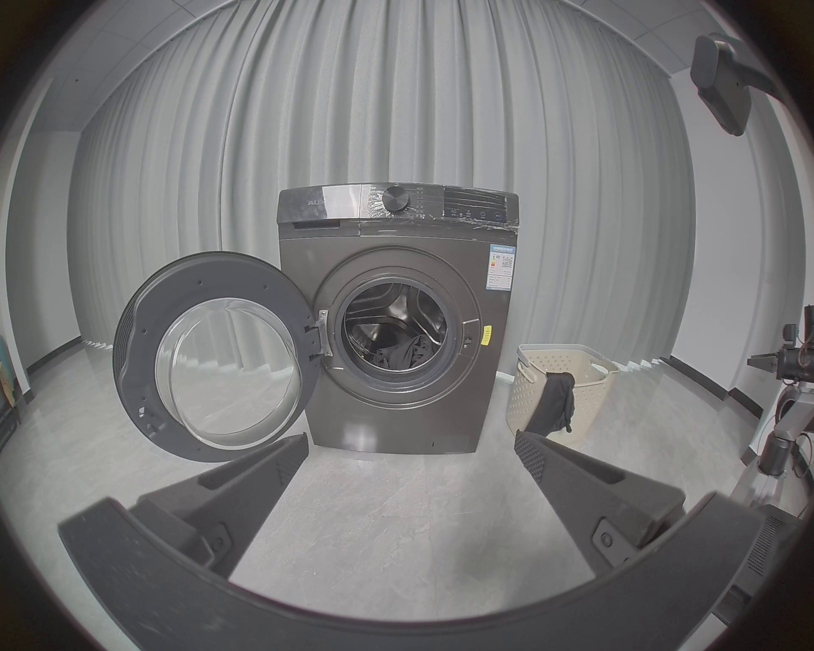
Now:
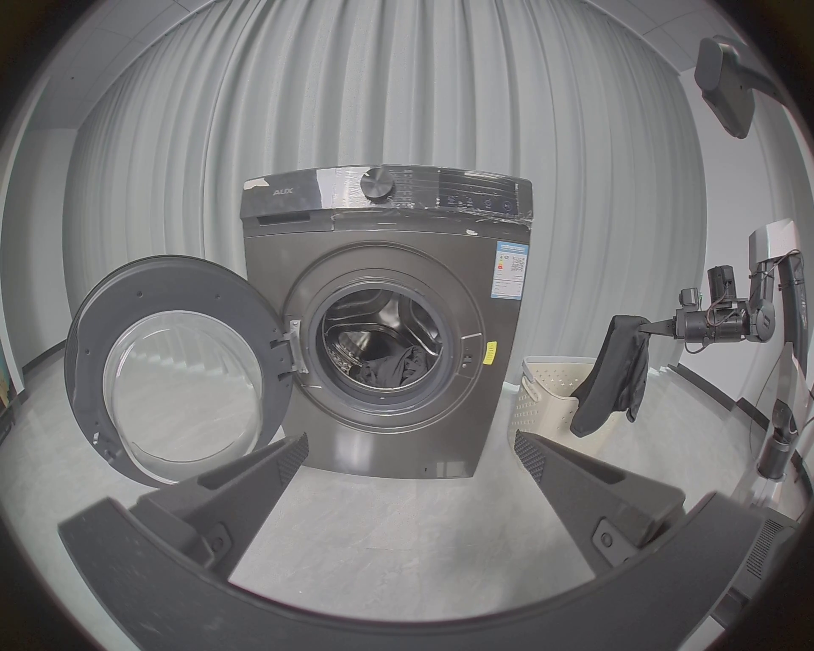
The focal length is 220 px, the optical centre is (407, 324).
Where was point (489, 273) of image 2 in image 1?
[484, 269]
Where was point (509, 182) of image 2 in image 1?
[499, 196]
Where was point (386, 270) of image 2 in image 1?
[401, 268]
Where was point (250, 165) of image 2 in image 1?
[266, 170]
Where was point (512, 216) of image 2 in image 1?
[502, 224]
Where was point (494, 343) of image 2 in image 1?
[489, 327]
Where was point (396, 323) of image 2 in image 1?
[404, 316]
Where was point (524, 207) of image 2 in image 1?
[511, 217]
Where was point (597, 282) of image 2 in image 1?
[587, 279]
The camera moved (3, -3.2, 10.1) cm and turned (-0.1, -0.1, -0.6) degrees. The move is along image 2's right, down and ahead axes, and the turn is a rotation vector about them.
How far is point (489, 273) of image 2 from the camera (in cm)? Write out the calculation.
In image 1: (484, 269)
Lens distortion: small
Corrected for the turn = (484, 269) rotated by (0.1, 0.1, 0.6) degrees = (485, 269)
Parallax in x = 485 - 489 = -4 px, too small to triangulate
Depth by eye: about 40.6 cm
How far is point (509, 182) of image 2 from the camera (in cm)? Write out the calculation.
In image 1: (499, 196)
Lens distortion: too large to triangulate
Depth by eye: about 34.8 cm
